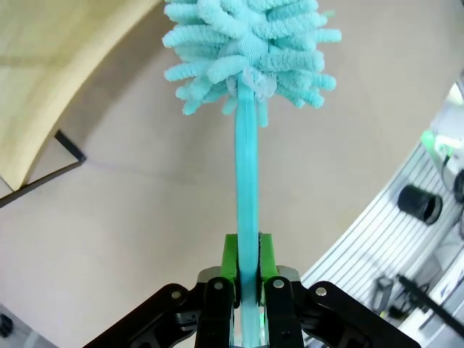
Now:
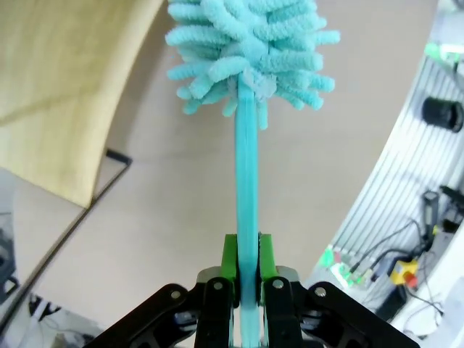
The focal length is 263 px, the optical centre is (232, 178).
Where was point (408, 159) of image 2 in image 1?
[371, 241]
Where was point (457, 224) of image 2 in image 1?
[404, 313]
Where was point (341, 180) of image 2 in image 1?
[298, 246]
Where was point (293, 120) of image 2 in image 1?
[266, 170]
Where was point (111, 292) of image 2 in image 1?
[29, 285]
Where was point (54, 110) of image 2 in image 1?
[19, 71]
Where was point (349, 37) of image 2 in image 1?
[351, 101]
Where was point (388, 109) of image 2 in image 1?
[367, 186]
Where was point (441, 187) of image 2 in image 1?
[397, 275]
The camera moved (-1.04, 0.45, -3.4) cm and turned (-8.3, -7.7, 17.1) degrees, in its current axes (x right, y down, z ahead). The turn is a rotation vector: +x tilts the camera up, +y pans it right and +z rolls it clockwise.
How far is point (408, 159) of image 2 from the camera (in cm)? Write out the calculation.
Same point in image 1: (371, 241)
Lens distortion: too large to triangulate
Depth by eye ≈ 58.9 cm
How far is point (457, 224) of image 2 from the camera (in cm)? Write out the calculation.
Same point in image 1: (404, 313)
Lens distortion: too large to triangulate
Depth by eye ≈ 61.7 cm
